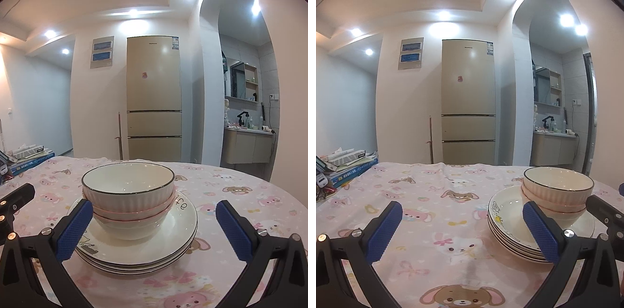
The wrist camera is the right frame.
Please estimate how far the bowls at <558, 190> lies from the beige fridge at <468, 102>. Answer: about 1.27 m
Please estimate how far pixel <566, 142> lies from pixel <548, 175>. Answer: about 1.86 m
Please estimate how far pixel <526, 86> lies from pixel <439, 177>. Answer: about 1.46 m
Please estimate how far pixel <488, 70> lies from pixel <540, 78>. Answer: about 1.11 m
